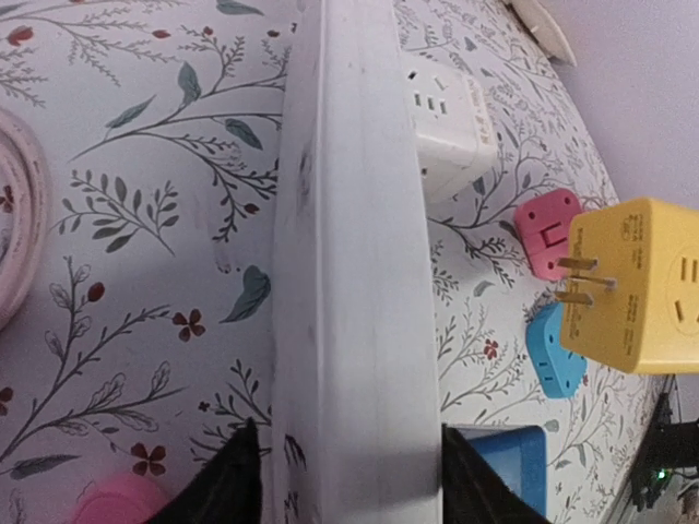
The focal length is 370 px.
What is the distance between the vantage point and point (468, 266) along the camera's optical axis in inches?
8.76

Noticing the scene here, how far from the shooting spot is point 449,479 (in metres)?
0.073

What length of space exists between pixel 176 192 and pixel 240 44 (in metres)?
0.103

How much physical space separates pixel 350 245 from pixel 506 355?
17.9 centimetres

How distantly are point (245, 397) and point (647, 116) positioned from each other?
0.672 meters

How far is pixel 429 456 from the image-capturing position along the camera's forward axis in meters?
0.078

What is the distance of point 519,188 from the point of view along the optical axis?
0.289 metres

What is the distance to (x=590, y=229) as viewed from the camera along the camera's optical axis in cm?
13.0

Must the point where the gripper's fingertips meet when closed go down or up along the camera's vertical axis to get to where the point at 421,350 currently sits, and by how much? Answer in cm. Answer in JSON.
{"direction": "up", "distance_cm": 3.0}

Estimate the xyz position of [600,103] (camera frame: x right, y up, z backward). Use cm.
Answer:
(43.5, 26.5, -49.9)

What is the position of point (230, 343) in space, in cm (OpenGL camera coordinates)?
(-4.5, -3.4, -13.9)

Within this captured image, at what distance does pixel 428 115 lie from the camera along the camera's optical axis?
146 millimetres

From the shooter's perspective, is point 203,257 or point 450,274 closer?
point 203,257

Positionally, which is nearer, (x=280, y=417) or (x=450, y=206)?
(x=280, y=417)

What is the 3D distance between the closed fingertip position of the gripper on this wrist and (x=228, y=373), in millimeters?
62

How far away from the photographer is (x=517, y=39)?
0.443 metres

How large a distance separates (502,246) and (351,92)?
0.610 feet

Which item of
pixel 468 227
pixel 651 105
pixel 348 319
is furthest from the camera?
pixel 651 105

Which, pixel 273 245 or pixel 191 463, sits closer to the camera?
pixel 191 463

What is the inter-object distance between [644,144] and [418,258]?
0.619 m

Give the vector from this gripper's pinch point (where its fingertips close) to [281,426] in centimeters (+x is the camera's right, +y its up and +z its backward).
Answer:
(-2.2, -0.5, -2.1)

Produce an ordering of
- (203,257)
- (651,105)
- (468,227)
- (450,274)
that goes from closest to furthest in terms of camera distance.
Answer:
(203,257)
(450,274)
(468,227)
(651,105)

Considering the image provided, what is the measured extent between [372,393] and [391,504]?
0.028 meters

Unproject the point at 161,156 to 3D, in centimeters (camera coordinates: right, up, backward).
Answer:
(-8.1, 4.4, -14.4)

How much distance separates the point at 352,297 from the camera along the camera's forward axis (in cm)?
8.4

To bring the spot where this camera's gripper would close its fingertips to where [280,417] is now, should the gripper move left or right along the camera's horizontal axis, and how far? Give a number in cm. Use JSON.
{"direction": "left", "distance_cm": 2.3}

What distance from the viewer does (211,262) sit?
14.4cm
